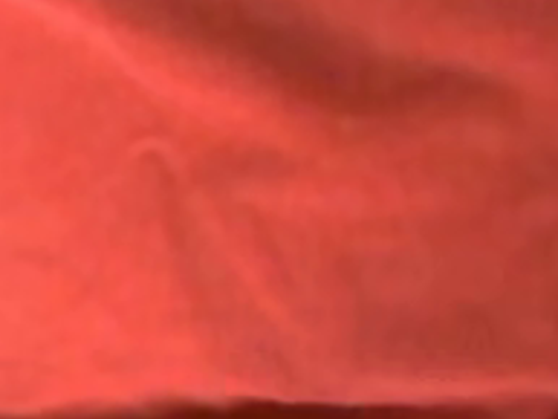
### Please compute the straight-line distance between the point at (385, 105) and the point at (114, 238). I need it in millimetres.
roughly 75 mm

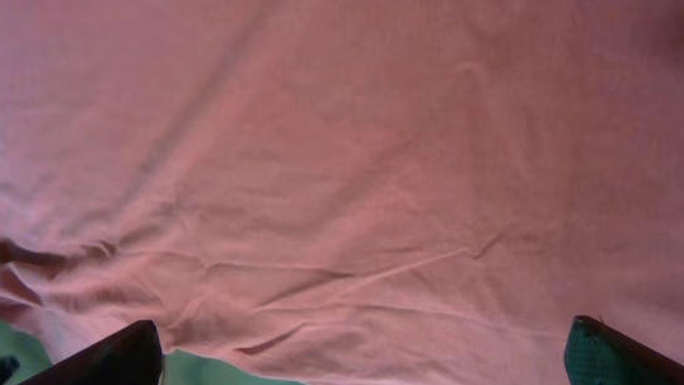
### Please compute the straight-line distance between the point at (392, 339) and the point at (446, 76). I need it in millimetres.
roughly 152 mm

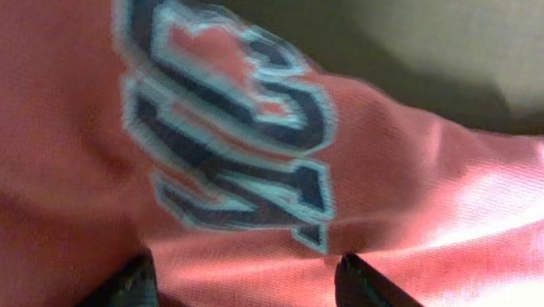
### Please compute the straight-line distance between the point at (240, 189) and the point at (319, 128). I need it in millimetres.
roughly 25 mm

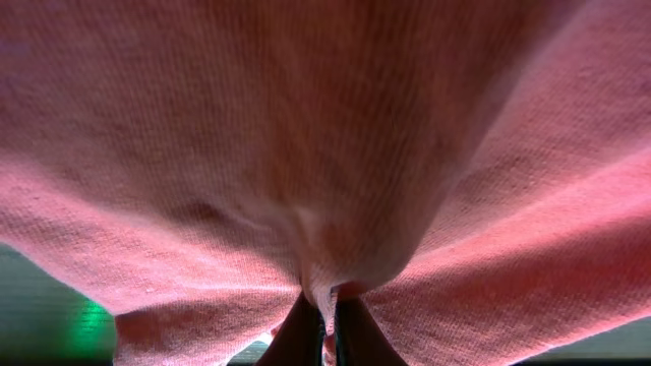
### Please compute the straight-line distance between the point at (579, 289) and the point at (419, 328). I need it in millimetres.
roughly 62 mm

